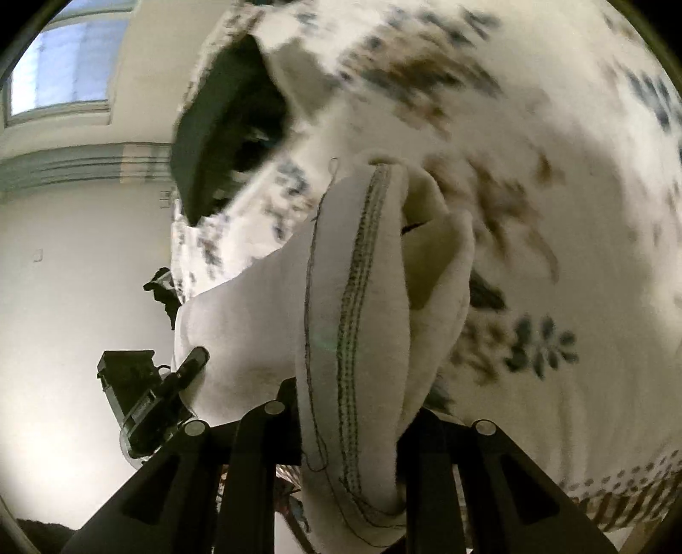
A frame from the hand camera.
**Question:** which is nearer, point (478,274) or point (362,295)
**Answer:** point (362,295)

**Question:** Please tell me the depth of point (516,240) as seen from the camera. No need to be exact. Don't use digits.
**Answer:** eight inches

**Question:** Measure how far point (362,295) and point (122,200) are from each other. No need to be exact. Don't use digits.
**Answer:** ninety-six inches

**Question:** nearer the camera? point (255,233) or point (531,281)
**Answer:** point (531,281)

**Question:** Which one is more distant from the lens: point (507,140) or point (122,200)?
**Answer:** point (122,200)

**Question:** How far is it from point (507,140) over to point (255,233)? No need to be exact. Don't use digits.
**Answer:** seventeen inches

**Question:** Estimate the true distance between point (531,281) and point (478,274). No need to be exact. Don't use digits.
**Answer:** two inches

